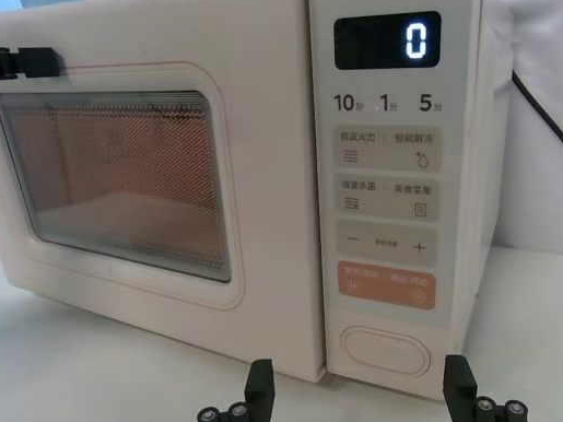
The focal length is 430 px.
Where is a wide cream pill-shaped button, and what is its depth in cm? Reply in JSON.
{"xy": [386, 351], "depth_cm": 26.5}
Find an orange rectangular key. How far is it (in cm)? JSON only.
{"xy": [388, 285], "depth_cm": 24.8}
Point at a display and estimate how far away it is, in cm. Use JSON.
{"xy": [388, 43], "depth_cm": 20.3}
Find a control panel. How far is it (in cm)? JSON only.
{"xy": [388, 182], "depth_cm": 22.6}
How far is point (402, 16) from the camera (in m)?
0.196
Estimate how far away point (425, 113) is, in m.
0.208
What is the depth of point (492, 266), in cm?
46.4
